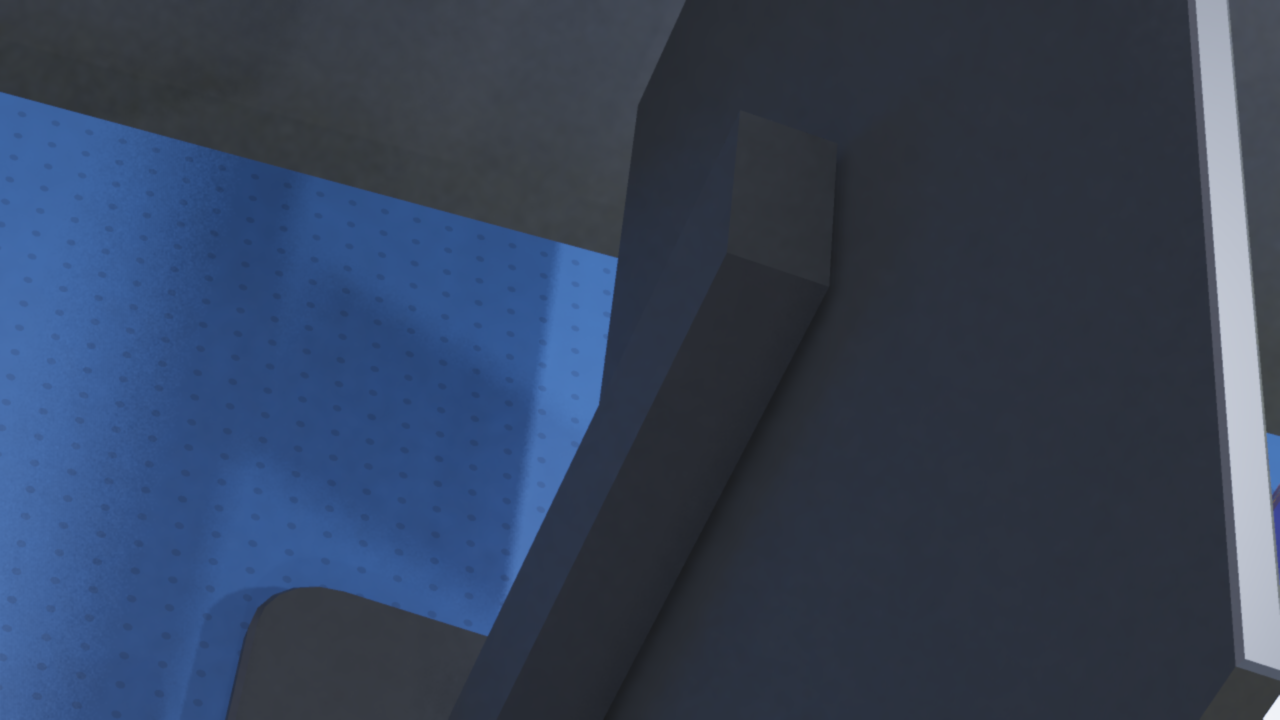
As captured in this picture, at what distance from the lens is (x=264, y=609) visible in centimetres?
106.3

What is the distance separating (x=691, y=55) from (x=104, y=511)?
0.760 feet

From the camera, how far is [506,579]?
1123 millimetres

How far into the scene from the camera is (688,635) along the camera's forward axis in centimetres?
85.2

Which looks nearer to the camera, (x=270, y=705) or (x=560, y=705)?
(x=560, y=705)

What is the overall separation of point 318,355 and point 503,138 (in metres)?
0.163

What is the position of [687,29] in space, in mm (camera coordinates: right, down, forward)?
(15, -106, 1152)

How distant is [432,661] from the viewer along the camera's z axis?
3.516 feet

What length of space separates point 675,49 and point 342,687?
247 mm

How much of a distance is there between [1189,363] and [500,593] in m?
0.581

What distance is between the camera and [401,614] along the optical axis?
1081 mm

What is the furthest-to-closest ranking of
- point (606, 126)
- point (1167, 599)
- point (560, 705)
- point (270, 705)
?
point (606, 126) > point (270, 705) > point (560, 705) > point (1167, 599)

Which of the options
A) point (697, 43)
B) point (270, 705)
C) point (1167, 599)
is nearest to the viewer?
point (1167, 599)

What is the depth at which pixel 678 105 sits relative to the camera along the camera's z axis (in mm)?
1120

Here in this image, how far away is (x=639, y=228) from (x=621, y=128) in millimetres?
184

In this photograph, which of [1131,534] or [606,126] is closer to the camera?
[1131,534]

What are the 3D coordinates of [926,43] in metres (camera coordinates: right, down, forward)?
(0.065, -0.071, 0.806)

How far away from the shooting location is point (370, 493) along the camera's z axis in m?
1.129

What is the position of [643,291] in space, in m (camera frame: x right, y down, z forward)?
(0.001, -0.021, 1.072)

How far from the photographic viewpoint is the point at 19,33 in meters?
1.265

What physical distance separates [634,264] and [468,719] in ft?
0.645

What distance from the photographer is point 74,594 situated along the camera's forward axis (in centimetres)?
105.4

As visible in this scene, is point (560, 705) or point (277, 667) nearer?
point (560, 705)
